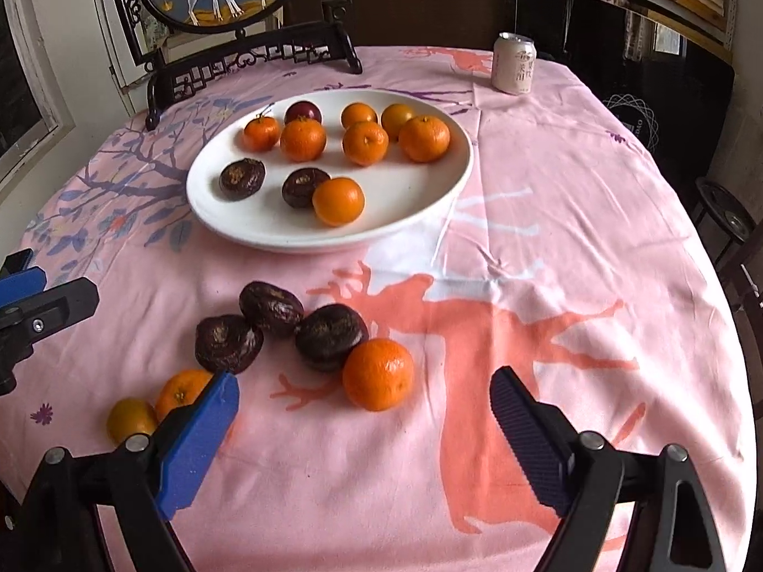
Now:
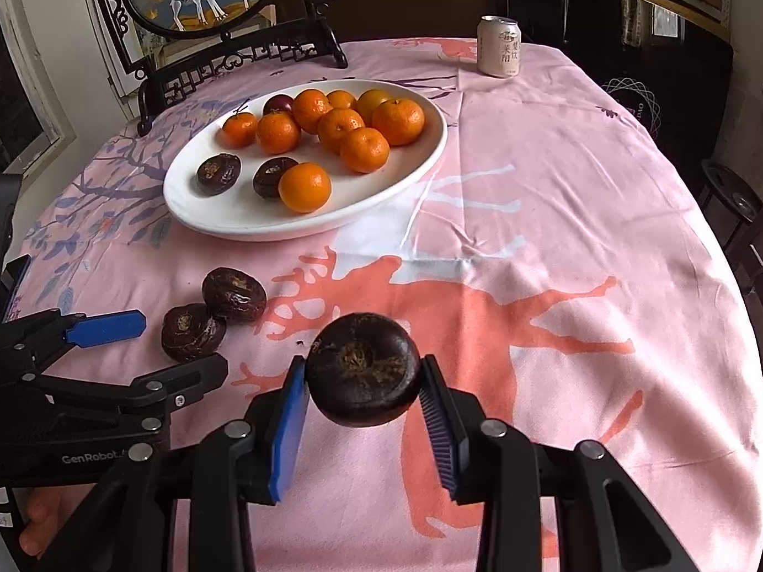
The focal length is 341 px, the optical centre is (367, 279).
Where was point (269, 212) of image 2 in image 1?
[299, 223]
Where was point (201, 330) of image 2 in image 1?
[240, 342]
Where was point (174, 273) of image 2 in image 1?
[199, 279]
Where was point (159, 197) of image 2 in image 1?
[176, 198]
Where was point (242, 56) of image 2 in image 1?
[255, 55]
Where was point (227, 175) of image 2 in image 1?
[252, 181]
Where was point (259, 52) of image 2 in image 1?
[272, 52]
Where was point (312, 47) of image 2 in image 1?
[326, 50]
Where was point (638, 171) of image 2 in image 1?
[643, 198]
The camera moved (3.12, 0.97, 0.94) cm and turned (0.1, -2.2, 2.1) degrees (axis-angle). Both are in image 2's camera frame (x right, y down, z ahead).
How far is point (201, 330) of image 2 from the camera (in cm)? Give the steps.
Same point in image 1: (240, 342)
Lens distortion: too large to triangulate
Depth by eye: about 17.7 cm
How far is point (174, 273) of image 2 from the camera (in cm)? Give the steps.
Same point in image 1: (199, 279)
Lens distortion: too large to triangulate
Depth by eye: about 23.4 cm
